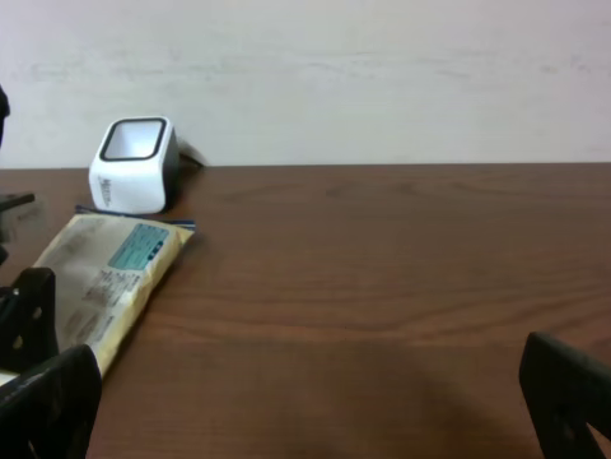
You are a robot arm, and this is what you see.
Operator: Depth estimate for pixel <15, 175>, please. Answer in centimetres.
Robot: Pixel <15, 175> sits about 61.8 centimetres away.
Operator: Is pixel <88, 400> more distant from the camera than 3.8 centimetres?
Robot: Yes
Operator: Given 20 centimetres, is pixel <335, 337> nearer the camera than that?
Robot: No
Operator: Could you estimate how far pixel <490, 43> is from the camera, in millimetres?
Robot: Close to 511 millimetres.
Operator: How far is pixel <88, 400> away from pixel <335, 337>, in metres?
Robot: I'd say 0.249 metres.
